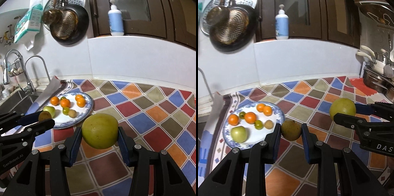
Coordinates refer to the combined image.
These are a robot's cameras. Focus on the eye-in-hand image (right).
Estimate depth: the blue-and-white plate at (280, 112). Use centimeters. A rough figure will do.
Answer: 31 cm.
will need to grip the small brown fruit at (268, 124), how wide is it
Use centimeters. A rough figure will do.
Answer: 3 cm.
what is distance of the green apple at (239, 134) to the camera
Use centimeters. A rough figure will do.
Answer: 21 cm.
